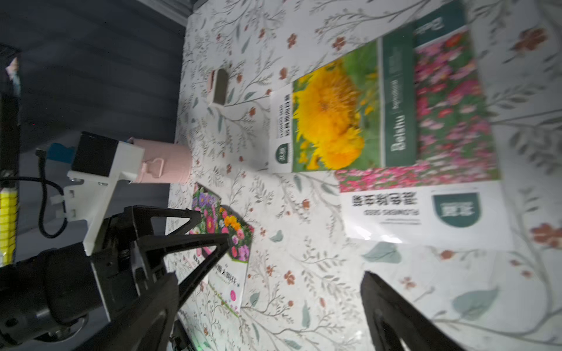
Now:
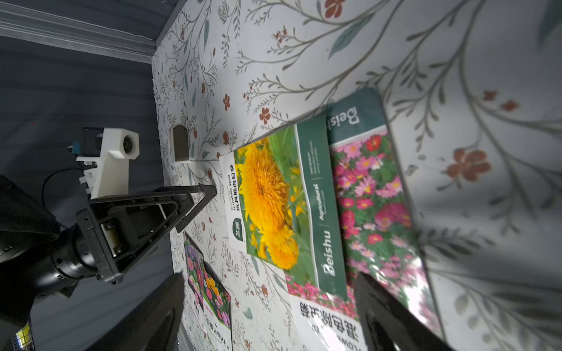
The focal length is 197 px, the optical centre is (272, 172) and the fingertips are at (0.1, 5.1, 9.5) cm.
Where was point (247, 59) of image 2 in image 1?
[326, 0]
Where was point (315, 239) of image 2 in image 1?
[386, 126]
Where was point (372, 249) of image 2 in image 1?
[441, 122]
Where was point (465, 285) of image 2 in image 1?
[519, 124]
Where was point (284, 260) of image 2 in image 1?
[343, 160]
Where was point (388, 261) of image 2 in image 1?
[455, 127]
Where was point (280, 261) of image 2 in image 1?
[336, 164]
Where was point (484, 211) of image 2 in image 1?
[539, 68]
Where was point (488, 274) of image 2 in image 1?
[538, 110]
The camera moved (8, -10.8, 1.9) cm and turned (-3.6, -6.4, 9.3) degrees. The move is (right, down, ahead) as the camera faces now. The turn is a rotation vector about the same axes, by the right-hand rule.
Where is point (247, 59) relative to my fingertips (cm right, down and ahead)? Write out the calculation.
Match in image 1: (326, 0)
Lens distortion: small
With the camera's turn undone = (326, 0) rotated by (3.6, 6.4, -9.3) degrees = (322, -38)
Parallax in y = -38 − 59 = -97 px
Pixels from centre = -38 − 172 = -210 px
Depth = (focal length × move down − pixels from centre × move ahead) ÷ parallax = (197 × (-10.8) − (-210) × 1.9) ÷ (-97) = (-2127.6 − (-399)) ÷ (-97) = -1728.6 ÷ (-97) = 17.8 cm
Right of the camera ≈ -2.3 cm
Down from the camera ≈ -9.5 cm
Offset = (right, down, depth) − fingertips = (-2.3, -9.5, 17.8) − (0.1, 5.1, 9.5) = (-2.4, -14.6, 8.3) cm
Between the fingers? no
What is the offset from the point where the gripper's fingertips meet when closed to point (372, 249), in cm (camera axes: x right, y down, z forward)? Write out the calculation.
Match in image 1: (441, 122)
Lens distortion: small
With the camera's turn undone = (441, 122) rotated by (3.6, 6.4, -9.3) degrees = (475, 70)
Parallax in y = 70 − 249 = -179 px
Pixels from centre = 70 − 172 = -102 px
Depth = (focal length × move down − pixels from centre × move ahead) ÷ parallax = (197 × (-10.8) − (-102) × 1.9) ÷ (-179) = (-2127.6 − (-193.8)) ÷ (-179) = -1933.8 ÷ (-179) = 10.8 cm
Right of the camera ≈ 5.5 cm
Down from the camera ≈ 4.0 cm
Offset = (right, down, depth) − fingertips = (5.5, 4.0, 10.8) − (0.1, 5.1, 9.5) = (5.4, -1.1, 1.3) cm
Between the fingers? no
